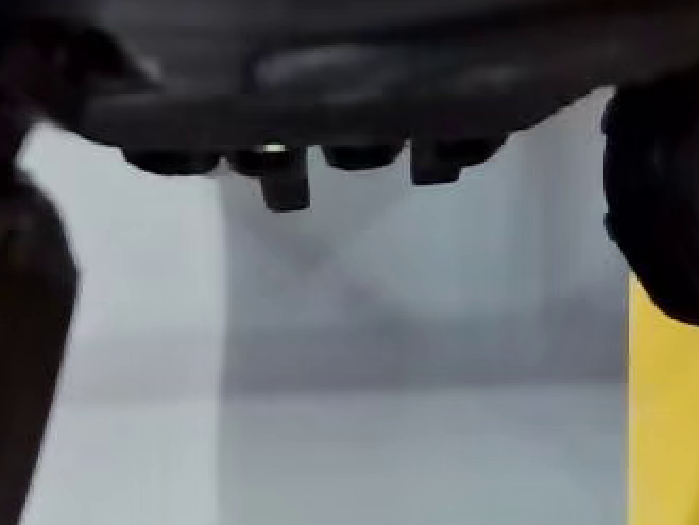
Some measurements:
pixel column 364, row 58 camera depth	2.5 in
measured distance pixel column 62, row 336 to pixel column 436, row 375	24.5 in
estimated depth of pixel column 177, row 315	25.1 in
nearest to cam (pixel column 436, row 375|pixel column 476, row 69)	pixel column 476, row 69
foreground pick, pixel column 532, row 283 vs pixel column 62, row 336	pixel column 62, row 336
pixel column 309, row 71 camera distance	2.6 in
